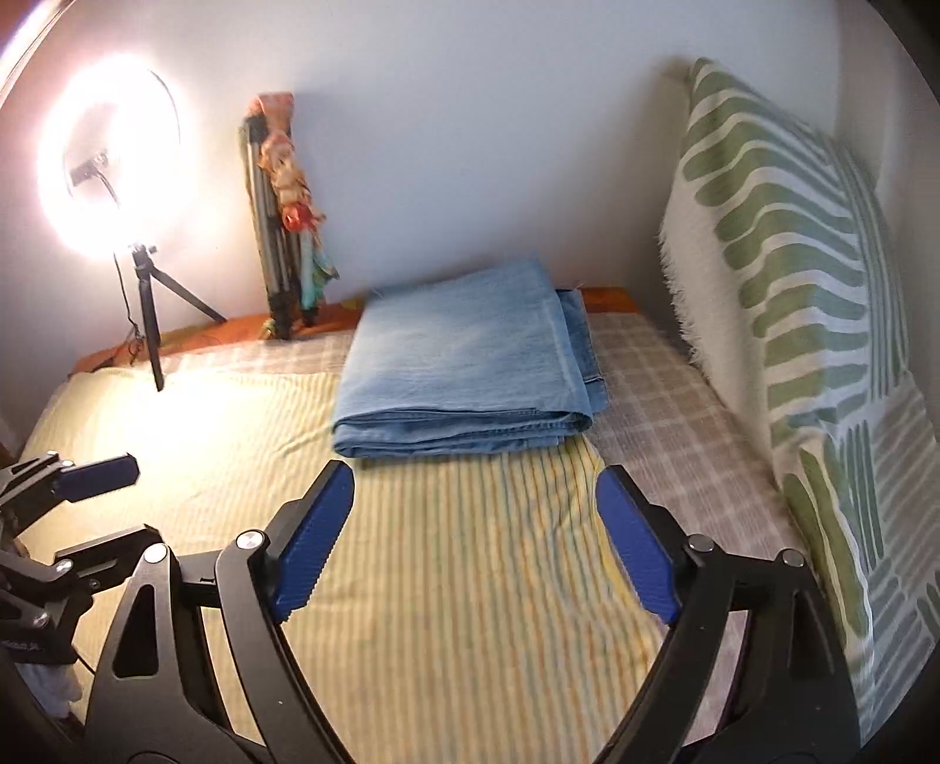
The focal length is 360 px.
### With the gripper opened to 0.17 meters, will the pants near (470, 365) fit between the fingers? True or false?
False

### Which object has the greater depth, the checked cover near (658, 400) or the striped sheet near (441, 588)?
In terms of distance to the camera, between the checked cover near (658, 400) and the striped sheet near (441, 588) the larger belongs to the checked cover.

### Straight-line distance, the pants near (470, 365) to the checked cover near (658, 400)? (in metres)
The direct distance between the pants near (470, 365) and the checked cover near (658, 400) works out to 0.219 meters.

